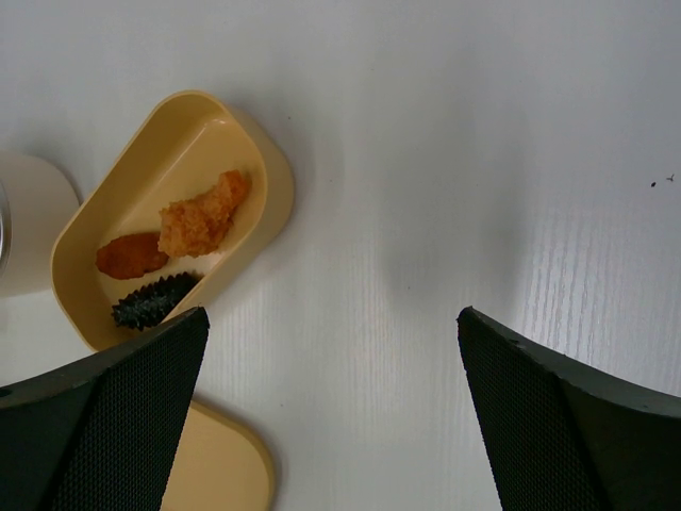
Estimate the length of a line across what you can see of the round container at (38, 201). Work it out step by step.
True size ≈ 10.3 cm
Edge pixels: (38, 159), (38, 290)
Size in pixels = 290 − 159 = 131 px
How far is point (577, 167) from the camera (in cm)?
21.6
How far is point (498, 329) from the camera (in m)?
0.119
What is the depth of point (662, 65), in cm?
20.1
